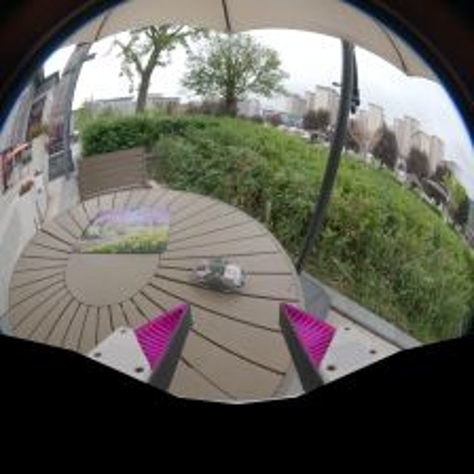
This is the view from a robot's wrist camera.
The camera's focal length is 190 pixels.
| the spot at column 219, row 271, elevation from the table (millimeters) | 32 |
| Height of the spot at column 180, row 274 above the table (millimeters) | 0 |
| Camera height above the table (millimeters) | 270 |
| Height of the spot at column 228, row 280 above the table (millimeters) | 27 |
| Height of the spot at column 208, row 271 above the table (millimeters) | 25 |
